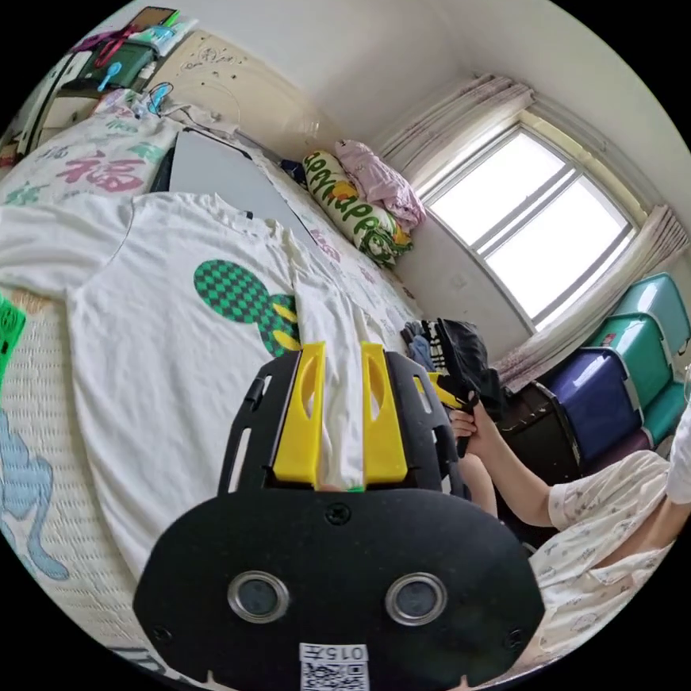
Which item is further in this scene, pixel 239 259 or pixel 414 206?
pixel 414 206

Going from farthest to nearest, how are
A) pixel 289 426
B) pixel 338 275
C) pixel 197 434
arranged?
pixel 338 275
pixel 197 434
pixel 289 426

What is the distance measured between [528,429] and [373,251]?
56.78 inches

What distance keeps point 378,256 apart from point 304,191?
2.566 feet

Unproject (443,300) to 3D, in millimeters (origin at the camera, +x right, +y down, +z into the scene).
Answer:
(777, -355, 1649)

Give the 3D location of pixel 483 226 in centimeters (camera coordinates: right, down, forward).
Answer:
(127.8, -108.4, 164.2)

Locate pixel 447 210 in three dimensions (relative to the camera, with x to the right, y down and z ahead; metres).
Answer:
(1.024, -1.331, 1.833)

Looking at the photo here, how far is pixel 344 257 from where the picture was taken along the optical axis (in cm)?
98.2

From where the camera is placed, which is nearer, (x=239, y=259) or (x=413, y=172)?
(x=239, y=259)

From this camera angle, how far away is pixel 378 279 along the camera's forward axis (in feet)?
4.124

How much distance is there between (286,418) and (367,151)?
1.979m

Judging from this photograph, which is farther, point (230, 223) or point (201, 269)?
point (230, 223)

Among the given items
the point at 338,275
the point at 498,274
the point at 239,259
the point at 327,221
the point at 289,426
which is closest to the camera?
the point at 289,426

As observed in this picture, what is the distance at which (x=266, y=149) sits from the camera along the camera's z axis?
1431 mm

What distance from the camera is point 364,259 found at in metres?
1.349

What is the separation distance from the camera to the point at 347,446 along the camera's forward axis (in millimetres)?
274

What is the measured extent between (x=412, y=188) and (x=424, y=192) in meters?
0.592

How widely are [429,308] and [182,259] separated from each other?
1729mm

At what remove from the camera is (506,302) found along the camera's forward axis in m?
1.376

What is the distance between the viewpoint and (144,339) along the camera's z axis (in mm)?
178

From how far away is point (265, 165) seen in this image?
114.8 centimetres

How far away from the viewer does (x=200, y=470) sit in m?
0.158

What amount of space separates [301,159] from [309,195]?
66.1 centimetres
